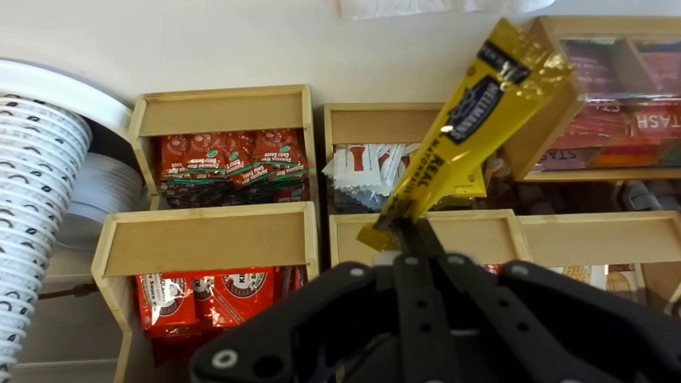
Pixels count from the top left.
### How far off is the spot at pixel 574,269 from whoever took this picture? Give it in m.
I'd say 0.375 m.

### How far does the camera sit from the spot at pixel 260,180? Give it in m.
Depth: 0.385 m.

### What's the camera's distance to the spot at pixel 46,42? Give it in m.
0.330 m, roughly.

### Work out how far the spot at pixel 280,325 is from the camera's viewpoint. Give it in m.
The depth is 0.096 m.

